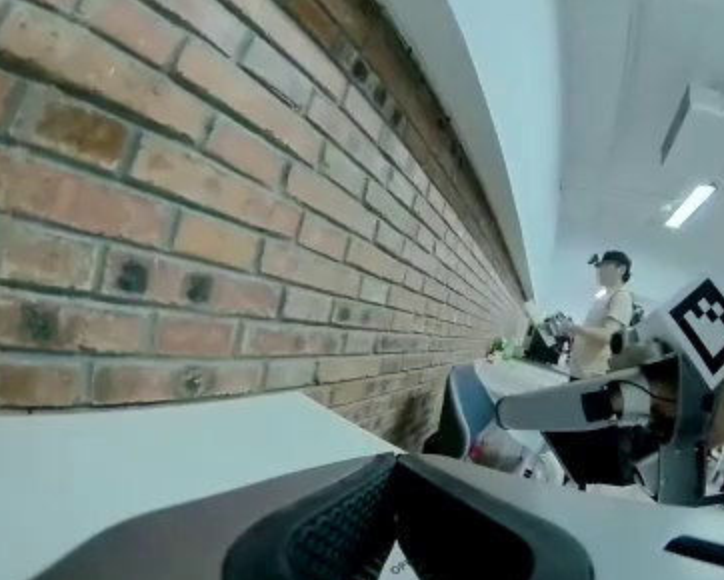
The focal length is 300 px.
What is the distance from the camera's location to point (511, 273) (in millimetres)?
2089

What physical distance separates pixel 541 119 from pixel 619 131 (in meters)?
2.024

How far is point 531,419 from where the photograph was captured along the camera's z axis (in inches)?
7.19

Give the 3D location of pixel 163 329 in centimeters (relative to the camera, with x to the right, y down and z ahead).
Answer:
(-23.0, 4.2, 31.8)

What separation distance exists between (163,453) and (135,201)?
10.01 inches

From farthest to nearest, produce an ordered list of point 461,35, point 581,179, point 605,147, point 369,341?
point 581,179 → point 605,147 → point 369,341 → point 461,35

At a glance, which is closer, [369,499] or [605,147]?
[369,499]

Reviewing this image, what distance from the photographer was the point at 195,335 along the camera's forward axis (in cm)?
35.3

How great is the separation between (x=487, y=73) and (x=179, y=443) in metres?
0.823

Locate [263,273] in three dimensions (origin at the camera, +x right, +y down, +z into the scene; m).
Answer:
(-0.140, -0.025, 0.421)

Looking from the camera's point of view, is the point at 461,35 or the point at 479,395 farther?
the point at 479,395

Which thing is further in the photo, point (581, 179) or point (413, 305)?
point (581, 179)

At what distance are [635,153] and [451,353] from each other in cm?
313.7

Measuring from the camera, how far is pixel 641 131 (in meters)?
1.995

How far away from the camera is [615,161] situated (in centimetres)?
253.1

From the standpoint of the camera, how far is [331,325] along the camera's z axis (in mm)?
568

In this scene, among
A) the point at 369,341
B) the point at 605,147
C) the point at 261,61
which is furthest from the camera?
the point at 605,147

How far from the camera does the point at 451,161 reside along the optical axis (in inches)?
33.02

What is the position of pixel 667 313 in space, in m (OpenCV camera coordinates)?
(0.198, 0.012, 0.140)

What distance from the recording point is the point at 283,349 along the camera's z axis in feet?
1.577

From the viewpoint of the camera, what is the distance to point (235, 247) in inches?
14.85

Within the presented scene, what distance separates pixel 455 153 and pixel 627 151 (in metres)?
3.040

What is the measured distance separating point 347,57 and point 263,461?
0.599 meters
